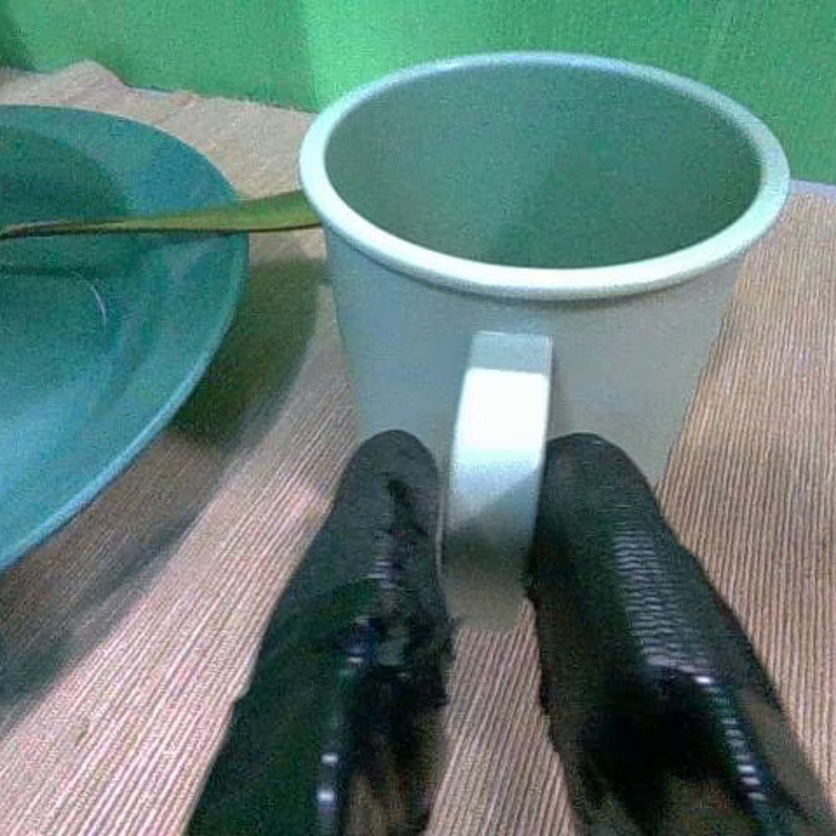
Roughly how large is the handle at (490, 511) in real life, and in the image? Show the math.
Physical span ~ 4.1 cm
Edges: (476, 625), (512, 334)
Span in the image = sqrt((512 - 476)**2 + (625 - 334)**2) = 293 px
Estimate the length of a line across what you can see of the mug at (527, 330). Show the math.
Physical span ~ 7.0 cm
Edges: (351, 371), (734, 283)
Span in the image = sqrt((734 - 351)**2 + (371 - 283)**2) = 393 px
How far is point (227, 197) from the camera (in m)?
0.21
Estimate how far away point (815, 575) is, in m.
0.15
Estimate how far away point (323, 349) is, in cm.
19.7
